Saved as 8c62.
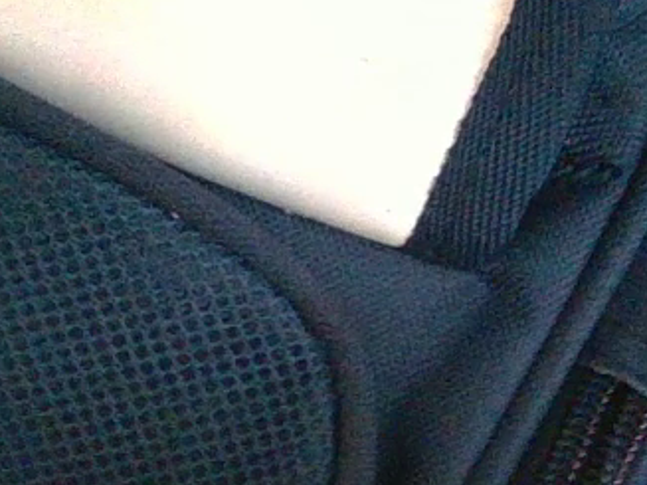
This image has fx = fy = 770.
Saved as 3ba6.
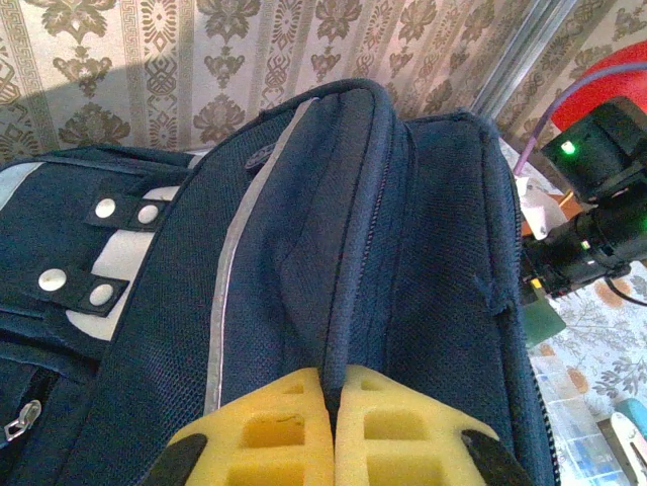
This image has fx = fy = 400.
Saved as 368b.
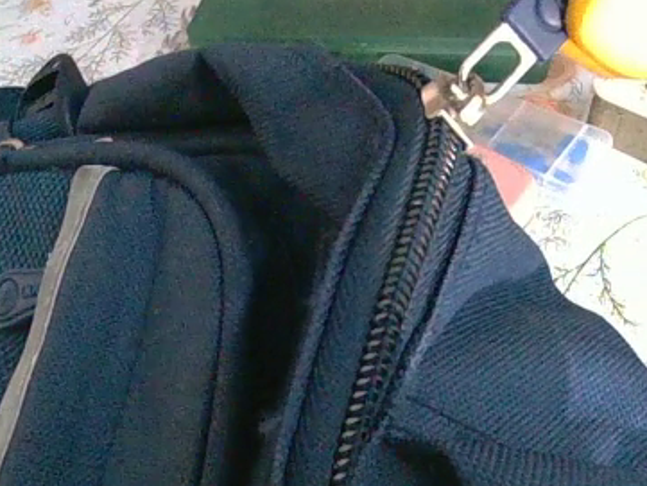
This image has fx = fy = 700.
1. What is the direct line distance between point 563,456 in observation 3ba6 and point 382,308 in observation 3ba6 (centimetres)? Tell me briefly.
About 36.5 centimeters.
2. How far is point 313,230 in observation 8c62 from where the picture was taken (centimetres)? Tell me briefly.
Somewhere near 10.1 centimeters.
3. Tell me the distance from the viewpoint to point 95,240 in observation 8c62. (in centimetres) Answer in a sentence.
It's 9.4 centimeters away.
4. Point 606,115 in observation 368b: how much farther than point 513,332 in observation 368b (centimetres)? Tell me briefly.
Estimated 21.4 centimeters.
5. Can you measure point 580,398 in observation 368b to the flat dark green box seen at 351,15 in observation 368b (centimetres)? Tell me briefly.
Best guess: 31.5 centimeters.
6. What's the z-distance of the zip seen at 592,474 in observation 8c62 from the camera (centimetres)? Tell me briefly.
Roughly 9.7 centimeters.
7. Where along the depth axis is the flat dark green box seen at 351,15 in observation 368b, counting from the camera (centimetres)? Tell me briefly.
Maybe 38.7 centimeters.
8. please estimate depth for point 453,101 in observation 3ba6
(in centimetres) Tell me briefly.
Depth: 76.2 centimeters.
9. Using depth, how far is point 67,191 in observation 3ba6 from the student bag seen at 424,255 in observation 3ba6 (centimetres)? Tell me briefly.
29.9 centimeters
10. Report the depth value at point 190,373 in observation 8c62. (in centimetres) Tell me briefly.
Somewhere near 9.2 centimeters.
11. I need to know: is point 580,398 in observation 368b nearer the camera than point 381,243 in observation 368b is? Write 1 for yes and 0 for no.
0
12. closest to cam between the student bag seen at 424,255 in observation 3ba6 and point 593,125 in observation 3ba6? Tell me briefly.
Should be the student bag seen at 424,255 in observation 3ba6.
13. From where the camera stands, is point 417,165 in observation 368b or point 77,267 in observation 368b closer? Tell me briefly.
point 417,165 in observation 368b
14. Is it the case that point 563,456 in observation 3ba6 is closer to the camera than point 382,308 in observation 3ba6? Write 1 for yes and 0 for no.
0
